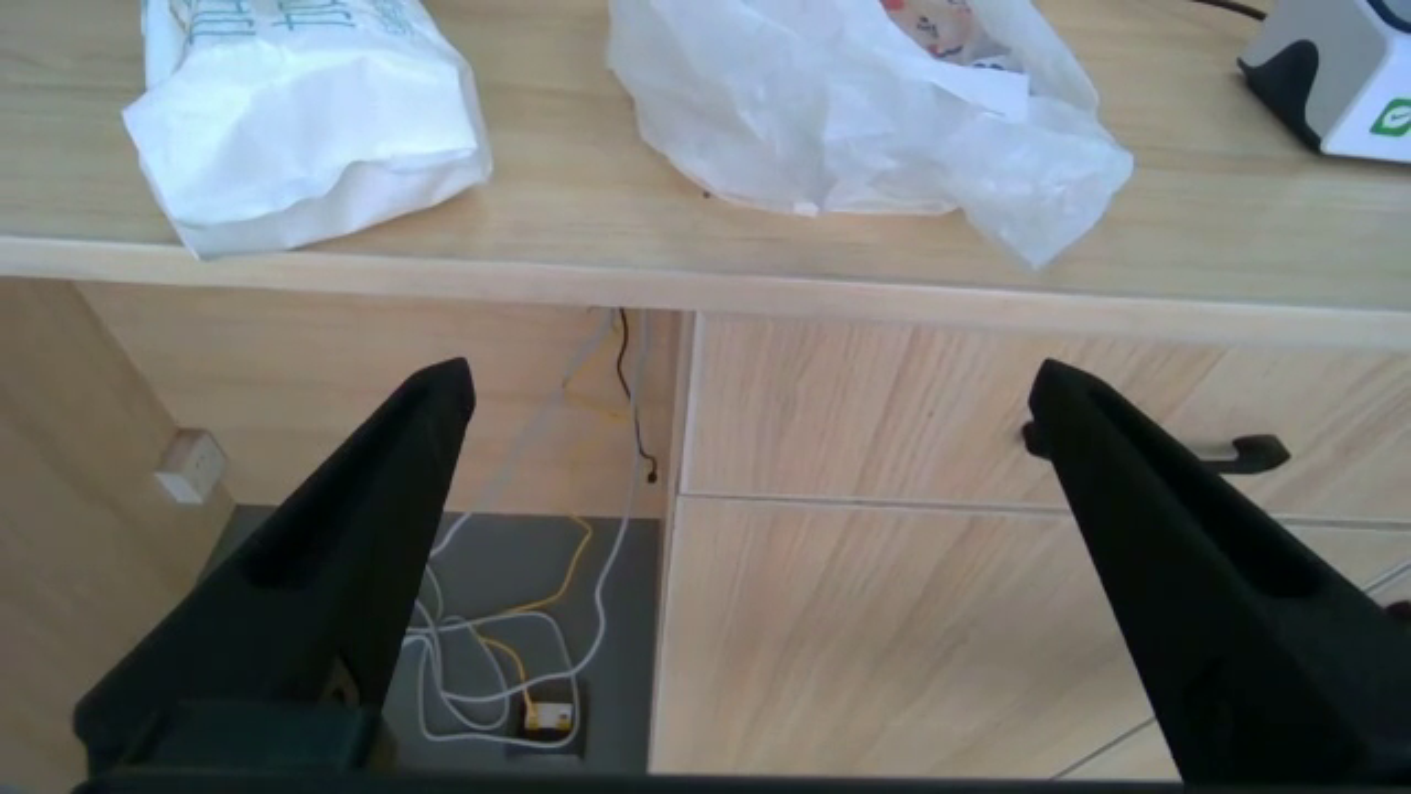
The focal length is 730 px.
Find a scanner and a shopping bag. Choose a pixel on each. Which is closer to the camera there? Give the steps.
Scanner: at (1345, 80), depth ≈ 37.1 cm
Shopping bag: at (858, 111), depth ≈ 23.0 cm
Compare the depths: 23.0 < 37.1
Answer: shopping bag
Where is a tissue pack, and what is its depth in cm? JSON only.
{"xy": [309, 111], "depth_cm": 24.0}
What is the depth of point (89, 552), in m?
0.955
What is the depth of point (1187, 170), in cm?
34.7
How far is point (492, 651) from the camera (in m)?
1.150
